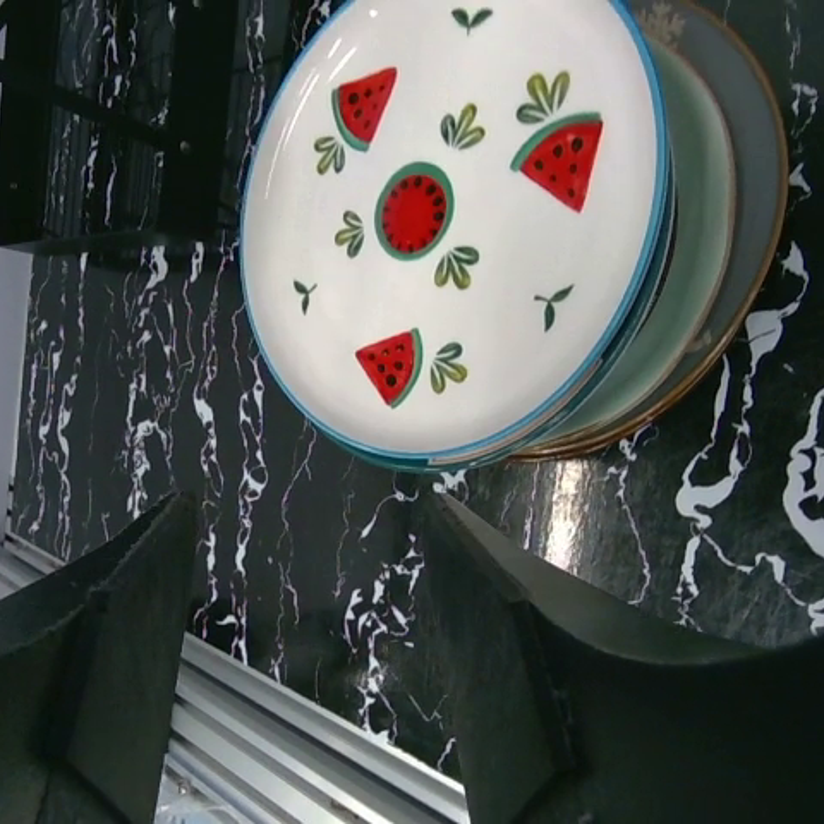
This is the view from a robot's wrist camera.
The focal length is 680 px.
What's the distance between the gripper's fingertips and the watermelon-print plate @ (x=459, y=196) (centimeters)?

18.0 centimetres

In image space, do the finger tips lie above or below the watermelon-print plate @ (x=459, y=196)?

below

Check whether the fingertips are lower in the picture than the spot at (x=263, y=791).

no

